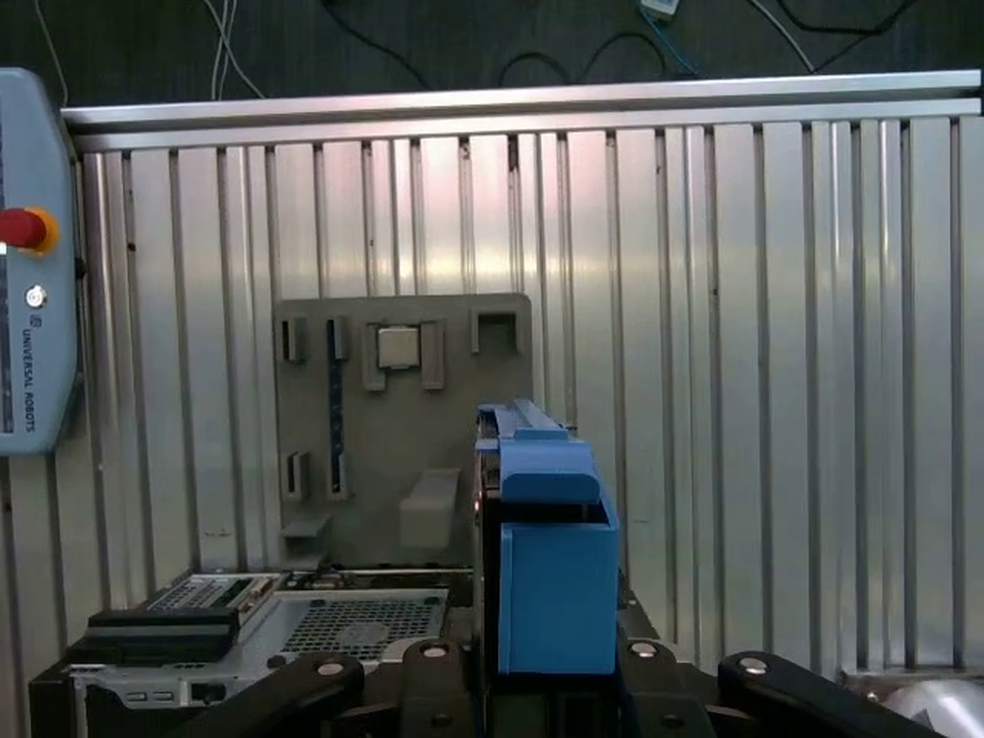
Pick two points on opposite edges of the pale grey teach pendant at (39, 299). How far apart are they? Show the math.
Real span: about 28.7 cm
Opposite edges: (39, 79), (39, 452)
Apparent span = 452 - 79 = 373 px
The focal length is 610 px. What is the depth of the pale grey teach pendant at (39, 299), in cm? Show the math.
Distance = focal length * real span / apparent span = 610 * 28.7 / 373 = 46.9 cm
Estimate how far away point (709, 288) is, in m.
0.501
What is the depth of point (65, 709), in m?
0.336
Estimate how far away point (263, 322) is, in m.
0.503
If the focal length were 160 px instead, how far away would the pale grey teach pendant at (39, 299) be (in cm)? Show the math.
Distance = focal length * real span / apparent span = 160 * 28.7 / 373 = 12.3 cm
